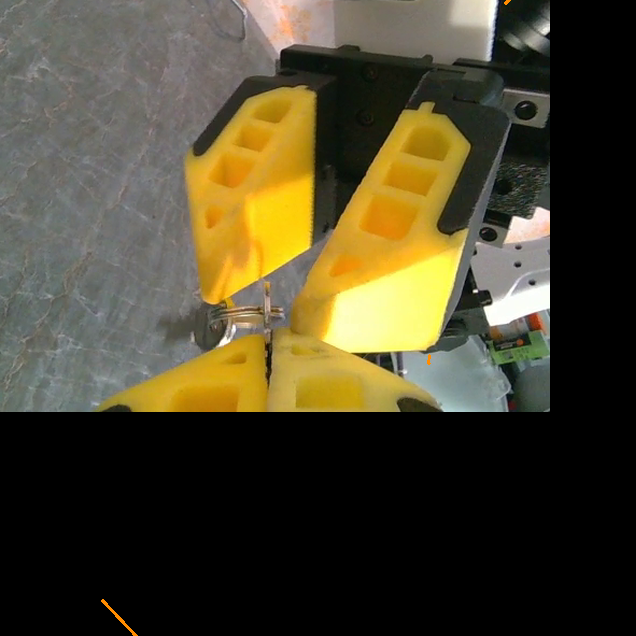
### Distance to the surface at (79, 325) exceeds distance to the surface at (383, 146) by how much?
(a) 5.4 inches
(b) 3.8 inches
(a) 5.4 inches

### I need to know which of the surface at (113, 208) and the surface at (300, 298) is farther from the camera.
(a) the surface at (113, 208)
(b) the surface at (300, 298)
(a) the surface at (113, 208)

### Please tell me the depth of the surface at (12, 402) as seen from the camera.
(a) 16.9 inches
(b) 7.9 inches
(b) 7.9 inches

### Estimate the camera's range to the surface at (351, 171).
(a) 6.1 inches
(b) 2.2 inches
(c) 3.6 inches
(a) 6.1 inches

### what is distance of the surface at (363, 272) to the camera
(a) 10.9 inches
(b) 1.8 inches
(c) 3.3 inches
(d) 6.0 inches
(c) 3.3 inches

